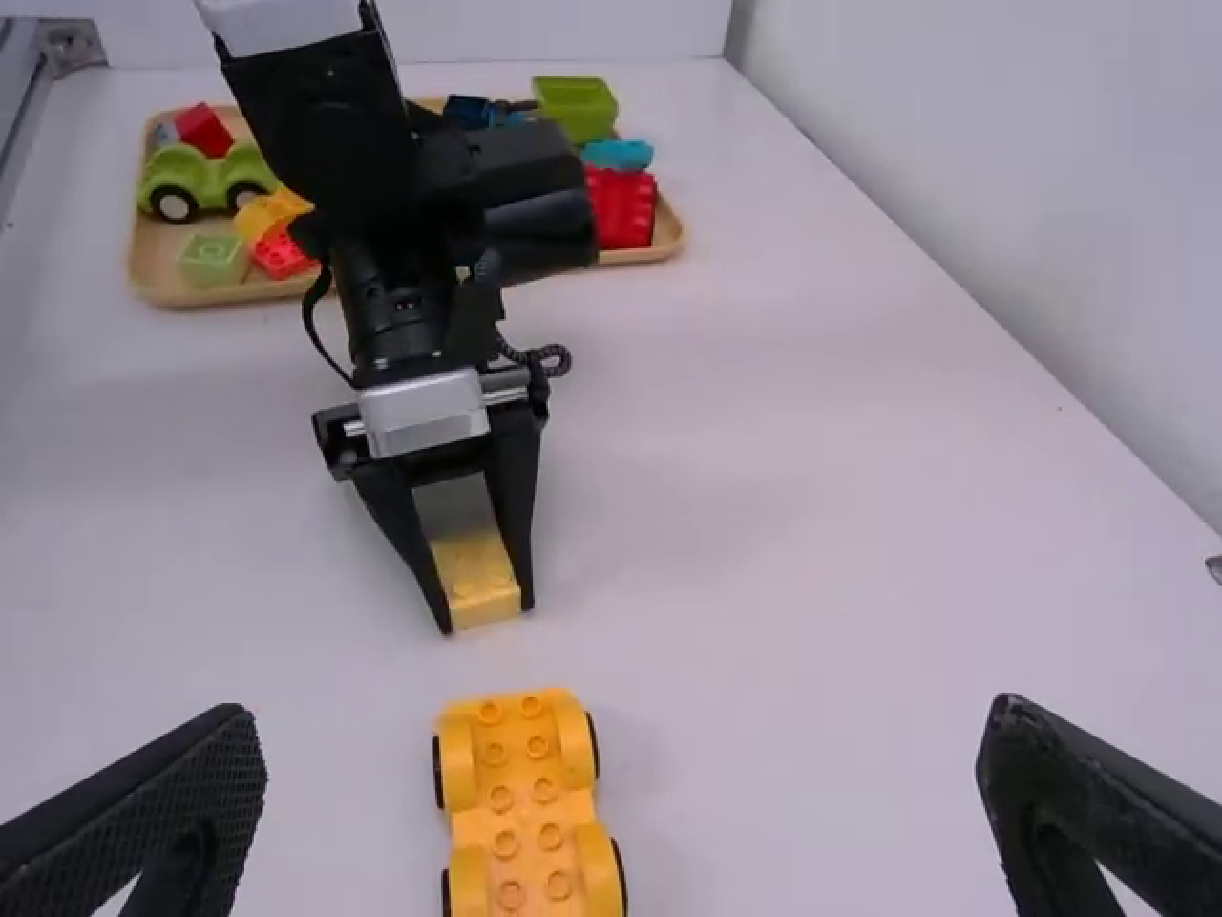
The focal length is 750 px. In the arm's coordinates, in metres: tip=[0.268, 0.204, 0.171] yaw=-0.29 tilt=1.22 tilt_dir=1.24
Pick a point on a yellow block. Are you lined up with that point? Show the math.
Yellow block: pixel (478, 577)
Spot straight below the gripper: below the picture
Offset right in the picture: about -0.040 m
Offset up in the picture: about 0.156 m
Picture right, in the arm's axes = (cos(yaw), sin(yaw)) = (cos(-0.29), sin(-0.29)) = (0.958, -0.286)
Picture up, in the arm's axes = (-sin(yaw), cos(yaw)) = (0.286, 0.958)
Move = offset right * picture right + offset up * picture up = -0.040 * (0.958, -0.286) + 0.156 * (0.286, 0.958) = (0.006, 0.161) m
New position = tip + move = (0.268, 0.204) + (0.006, 0.161) = (0.274, 0.365) m
Length of the move = sqrt(0.006^2 + 0.161^2) = 0.161 m
Lined up (within 0.02 m)? 0.161 >= 0.02, so no
